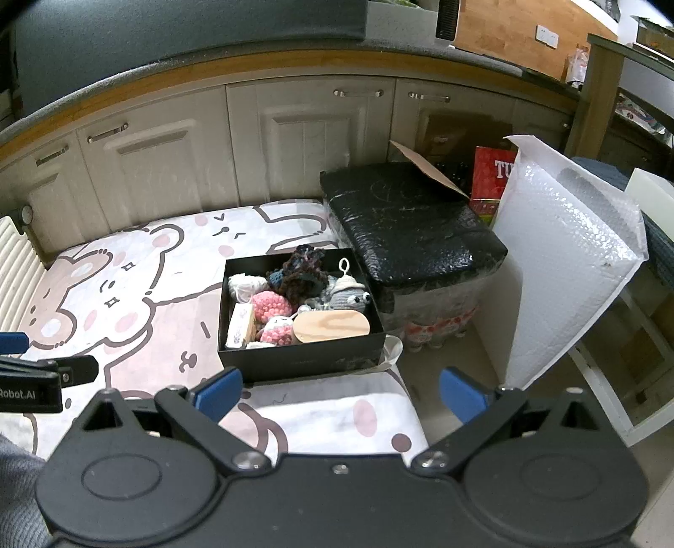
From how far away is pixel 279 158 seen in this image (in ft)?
2.06

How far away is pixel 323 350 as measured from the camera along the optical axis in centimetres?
35.7

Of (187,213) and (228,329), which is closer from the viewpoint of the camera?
(228,329)

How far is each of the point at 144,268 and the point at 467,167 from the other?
767mm

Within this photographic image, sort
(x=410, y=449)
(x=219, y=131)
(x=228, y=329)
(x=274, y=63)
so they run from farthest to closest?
(x=219, y=131) → (x=274, y=63) → (x=228, y=329) → (x=410, y=449)

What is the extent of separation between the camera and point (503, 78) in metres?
0.55

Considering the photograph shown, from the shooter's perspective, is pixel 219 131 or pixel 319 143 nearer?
pixel 219 131

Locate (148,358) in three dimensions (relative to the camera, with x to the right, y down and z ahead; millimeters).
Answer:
(-285, 98, 386)

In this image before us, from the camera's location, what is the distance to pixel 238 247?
0.58 meters

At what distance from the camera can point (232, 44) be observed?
1.288ft

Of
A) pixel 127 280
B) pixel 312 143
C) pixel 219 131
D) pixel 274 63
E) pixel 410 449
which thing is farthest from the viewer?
pixel 312 143

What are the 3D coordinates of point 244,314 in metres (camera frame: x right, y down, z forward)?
(-0.128, 0.029, 0.387)

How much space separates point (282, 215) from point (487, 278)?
434 millimetres

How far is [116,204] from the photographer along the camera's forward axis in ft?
1.87

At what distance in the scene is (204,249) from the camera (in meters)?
0.57

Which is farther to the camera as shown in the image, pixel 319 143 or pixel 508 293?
pixel 319 143

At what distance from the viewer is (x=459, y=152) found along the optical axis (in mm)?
704

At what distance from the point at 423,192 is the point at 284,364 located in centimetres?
41.9

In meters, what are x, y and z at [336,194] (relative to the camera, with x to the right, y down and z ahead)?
(-0.014, -0.187, 0.583)

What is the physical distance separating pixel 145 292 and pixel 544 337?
0.70m

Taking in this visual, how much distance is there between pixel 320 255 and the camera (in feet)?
1.40

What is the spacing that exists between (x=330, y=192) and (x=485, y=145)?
455 mm

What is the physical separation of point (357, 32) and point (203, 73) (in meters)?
0.29
